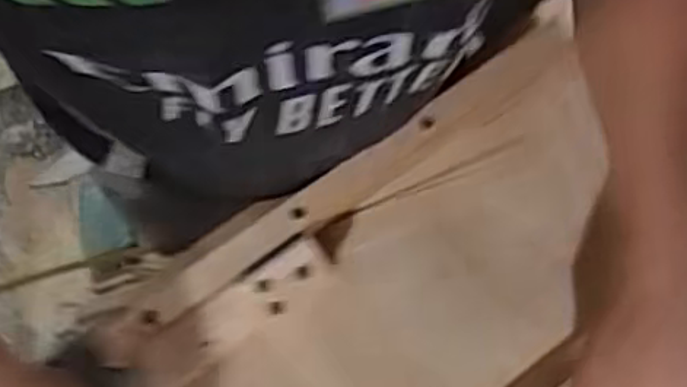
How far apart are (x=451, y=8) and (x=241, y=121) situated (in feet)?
0.423

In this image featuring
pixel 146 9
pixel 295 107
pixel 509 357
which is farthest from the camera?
pixel 509 357

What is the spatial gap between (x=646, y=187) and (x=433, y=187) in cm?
17.4

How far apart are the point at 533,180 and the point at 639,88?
14.1cm

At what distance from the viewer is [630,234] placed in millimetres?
484

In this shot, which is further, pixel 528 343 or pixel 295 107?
pixel 528 343

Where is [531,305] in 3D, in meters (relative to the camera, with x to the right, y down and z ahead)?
(0.132, 0.078, 0.599)

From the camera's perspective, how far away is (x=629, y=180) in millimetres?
487

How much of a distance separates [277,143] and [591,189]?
0.246m

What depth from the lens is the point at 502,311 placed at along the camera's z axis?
600mm

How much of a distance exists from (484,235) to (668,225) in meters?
0.160

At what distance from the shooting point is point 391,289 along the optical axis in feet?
1.986

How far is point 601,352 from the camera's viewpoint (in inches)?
19.36

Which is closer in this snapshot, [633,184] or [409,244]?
[633,184]

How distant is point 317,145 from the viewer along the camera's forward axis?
50.2cm

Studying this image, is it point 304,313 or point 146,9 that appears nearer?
point 146,9

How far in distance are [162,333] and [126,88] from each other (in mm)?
188

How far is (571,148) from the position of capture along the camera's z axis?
23.80 inches

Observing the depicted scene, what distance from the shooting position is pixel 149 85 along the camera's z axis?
1.387ft

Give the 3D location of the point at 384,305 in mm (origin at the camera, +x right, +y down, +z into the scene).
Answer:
(29, 77, 604)

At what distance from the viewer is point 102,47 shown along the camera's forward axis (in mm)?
362

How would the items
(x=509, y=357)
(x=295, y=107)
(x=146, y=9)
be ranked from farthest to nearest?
(x=509, y=357) → (x=295, y=107) → (x=146, y=9)

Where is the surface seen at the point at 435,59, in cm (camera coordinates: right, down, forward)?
(4.9, -7.1, 44.6)
